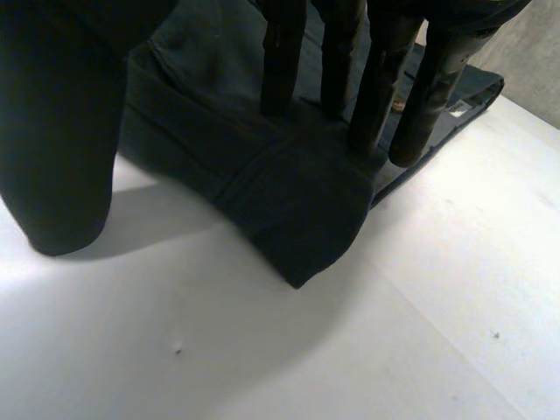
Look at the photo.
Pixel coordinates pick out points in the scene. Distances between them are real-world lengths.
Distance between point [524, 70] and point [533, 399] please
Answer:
approximately 56.1 centimeters
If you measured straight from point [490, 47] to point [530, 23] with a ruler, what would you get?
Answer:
approximately 5.4 centimeters
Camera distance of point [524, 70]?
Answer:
approximately 51.0 centimeters
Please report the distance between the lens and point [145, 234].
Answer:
approximately 10.6 centimeters
